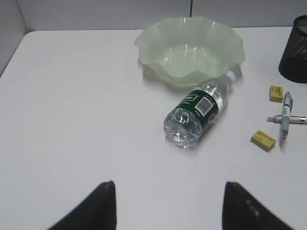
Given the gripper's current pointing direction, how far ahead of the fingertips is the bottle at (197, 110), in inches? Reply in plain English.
The approach depth from the fingertips to the bottle at (197, 110) is about 11.9 inches.

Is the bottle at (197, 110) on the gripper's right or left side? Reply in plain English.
Relative to the end effector, the bottle at (197, 110) falls on the right.

